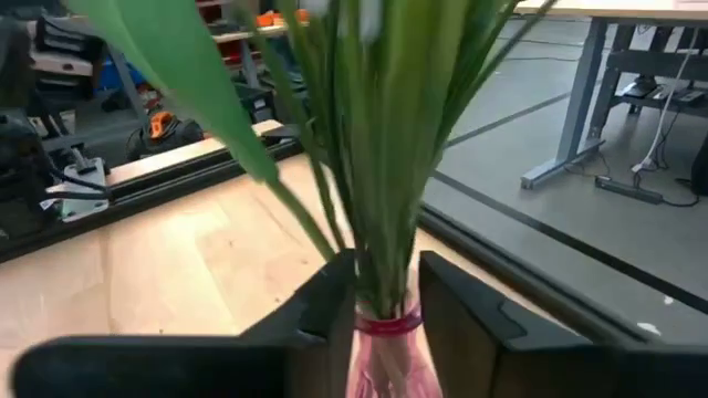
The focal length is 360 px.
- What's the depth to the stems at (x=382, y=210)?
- ~9.6 cm
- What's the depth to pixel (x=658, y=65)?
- ~192.8 cm
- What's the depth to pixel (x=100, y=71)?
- ~26.2 cm
